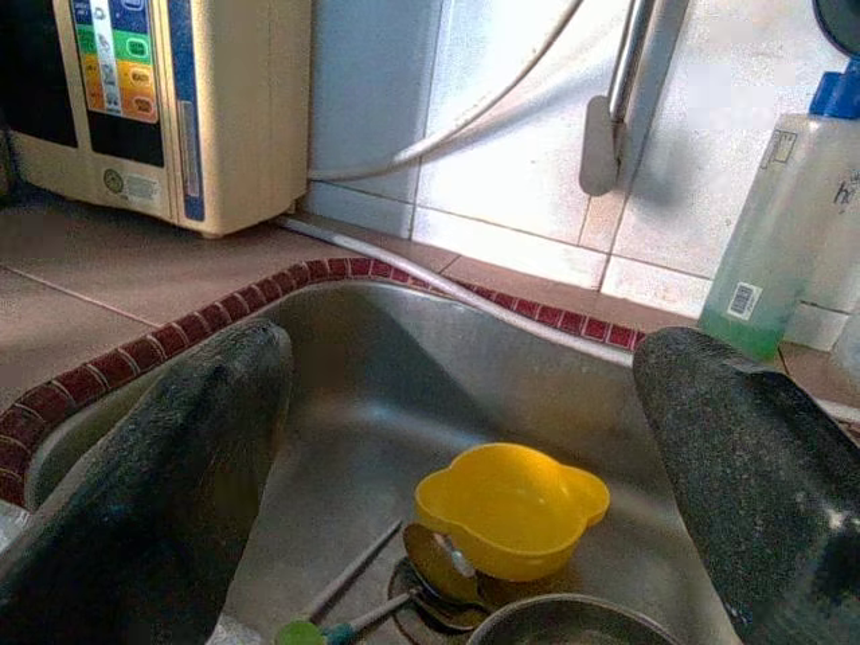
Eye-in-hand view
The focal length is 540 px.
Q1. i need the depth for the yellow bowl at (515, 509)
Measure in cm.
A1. 39.8 cm

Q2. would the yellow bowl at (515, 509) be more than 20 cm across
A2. no

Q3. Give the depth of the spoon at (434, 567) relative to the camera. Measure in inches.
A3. 14.9 in

